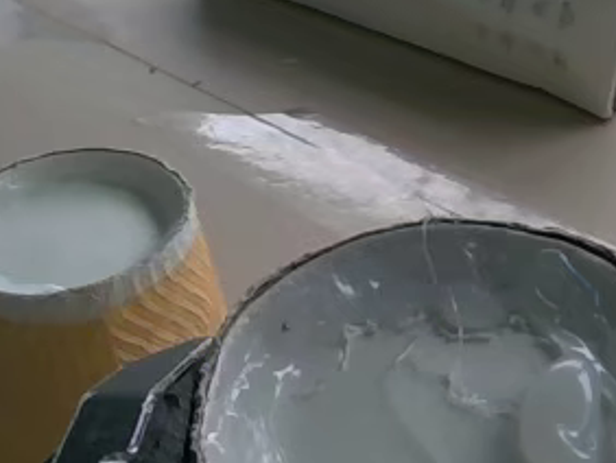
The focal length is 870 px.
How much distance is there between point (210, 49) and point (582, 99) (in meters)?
0.176

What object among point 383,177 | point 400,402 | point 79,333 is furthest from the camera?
point 383,177

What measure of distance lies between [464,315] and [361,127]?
10.51 inches

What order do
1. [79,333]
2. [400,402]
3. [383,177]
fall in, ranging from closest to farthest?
[400,402], [79,333], [383,177]

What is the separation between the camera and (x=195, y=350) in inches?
3.69

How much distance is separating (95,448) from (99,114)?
31.8cm

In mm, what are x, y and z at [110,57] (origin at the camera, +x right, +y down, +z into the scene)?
(-93, -82, 419)

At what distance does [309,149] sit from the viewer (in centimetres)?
34.4

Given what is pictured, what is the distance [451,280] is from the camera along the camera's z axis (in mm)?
95

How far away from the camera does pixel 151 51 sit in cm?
42.1

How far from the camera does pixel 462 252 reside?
0.096m

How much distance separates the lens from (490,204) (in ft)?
1.010

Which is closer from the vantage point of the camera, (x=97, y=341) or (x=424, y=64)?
(x=97, y=341)

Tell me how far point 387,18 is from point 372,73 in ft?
0.129

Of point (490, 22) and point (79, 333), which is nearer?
point (79, 333)

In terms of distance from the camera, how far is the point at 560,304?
90mm

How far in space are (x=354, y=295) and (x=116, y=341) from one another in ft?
0.292

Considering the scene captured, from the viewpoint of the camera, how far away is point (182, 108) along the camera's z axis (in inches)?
14.80

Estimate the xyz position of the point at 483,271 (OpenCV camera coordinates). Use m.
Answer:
(0.019, 0.005, 0.094)

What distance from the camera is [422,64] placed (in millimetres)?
396

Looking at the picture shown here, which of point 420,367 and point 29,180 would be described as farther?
point 29,180

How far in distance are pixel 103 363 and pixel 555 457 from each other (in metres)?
0.114

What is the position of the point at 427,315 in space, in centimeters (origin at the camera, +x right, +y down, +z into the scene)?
(1.3, 0.9, 9.3)
